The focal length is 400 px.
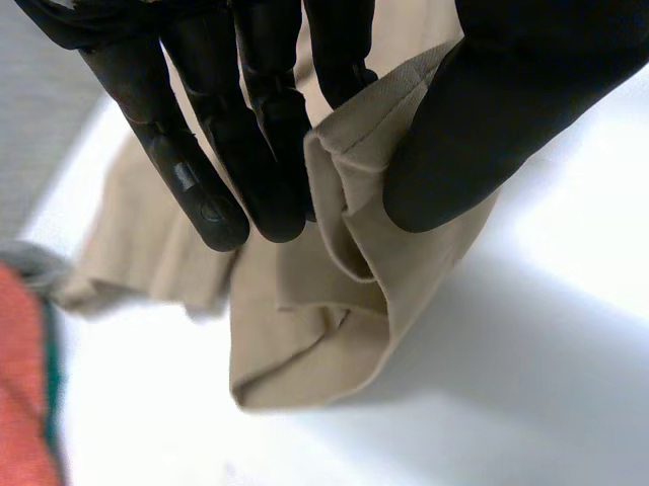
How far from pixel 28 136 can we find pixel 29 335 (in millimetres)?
394

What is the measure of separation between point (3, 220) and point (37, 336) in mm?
367

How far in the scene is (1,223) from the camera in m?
0.59

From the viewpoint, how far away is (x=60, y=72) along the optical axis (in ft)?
1.93

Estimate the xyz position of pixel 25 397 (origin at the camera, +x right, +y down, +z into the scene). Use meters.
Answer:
(-0.230, 0.117, 0.304)

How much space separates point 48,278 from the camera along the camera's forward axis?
0.38m

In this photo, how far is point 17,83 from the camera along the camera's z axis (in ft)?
1.83

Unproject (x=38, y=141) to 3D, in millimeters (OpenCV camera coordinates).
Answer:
(-433, -159, 594)

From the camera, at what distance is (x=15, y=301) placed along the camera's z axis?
0.35 meters

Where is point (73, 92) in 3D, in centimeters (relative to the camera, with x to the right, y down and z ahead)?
(-38.7, -23.7, 60.6)

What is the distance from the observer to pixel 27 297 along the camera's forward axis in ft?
1.16

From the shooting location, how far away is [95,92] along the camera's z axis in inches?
24.68

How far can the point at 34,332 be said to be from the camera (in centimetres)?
33.7

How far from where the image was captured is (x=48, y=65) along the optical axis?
57.7cm
